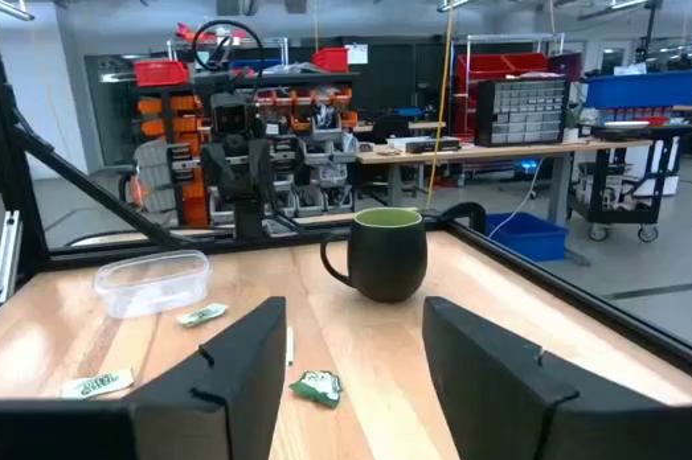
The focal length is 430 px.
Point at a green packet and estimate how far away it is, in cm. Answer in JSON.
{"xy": [316, 387], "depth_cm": 37.9}
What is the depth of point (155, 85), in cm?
235.1
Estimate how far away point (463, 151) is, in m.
2.363
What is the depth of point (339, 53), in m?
2.205
